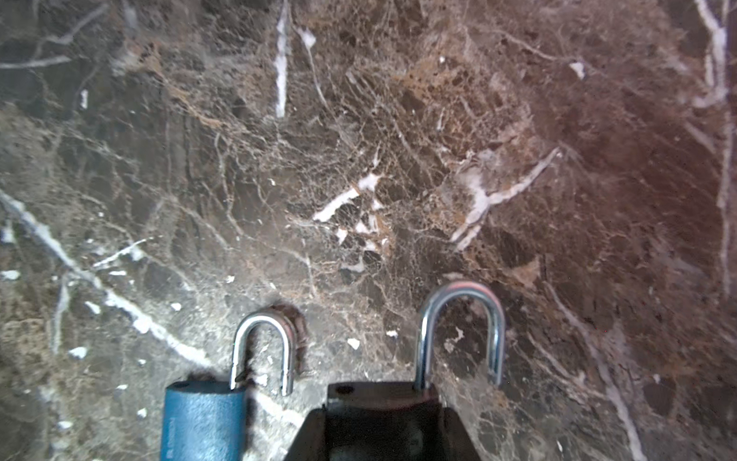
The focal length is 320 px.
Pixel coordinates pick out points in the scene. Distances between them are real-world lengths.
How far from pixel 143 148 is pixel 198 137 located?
1.19 inches

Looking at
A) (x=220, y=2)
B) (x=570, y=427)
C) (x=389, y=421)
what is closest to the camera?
(x=389, y=421)

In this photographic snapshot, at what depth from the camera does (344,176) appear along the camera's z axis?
16.8cm

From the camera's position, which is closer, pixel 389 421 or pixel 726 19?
pixel 389 421

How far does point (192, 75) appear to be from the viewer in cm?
17.7

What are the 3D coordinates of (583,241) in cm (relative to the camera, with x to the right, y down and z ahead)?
(10.9, 0.5, 15.8)

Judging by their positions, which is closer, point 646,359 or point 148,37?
point 646,359

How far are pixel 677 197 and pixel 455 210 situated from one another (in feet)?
0.368

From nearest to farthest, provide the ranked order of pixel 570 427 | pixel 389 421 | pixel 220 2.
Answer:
pixel 389 421 → pixel 570 427 → pixel 220 2

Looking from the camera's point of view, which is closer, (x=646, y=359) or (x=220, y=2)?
(x=646, y=359)

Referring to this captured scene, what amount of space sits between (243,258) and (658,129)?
0.731ft

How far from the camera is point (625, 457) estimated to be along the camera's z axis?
0.484 feet

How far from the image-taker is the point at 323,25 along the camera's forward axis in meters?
0.175

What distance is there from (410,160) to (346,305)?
7.7 cm

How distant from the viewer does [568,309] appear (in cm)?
15.5

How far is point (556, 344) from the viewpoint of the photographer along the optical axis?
0.506 feet

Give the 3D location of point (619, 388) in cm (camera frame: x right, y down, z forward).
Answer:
(12.5, 7.4, 15.1)

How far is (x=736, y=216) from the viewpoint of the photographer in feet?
0.505

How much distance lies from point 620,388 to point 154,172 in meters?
0.262

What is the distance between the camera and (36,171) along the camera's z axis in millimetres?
179

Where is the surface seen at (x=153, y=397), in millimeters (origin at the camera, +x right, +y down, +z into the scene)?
(-112, 82, 165)

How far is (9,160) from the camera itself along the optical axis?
18.0 cm
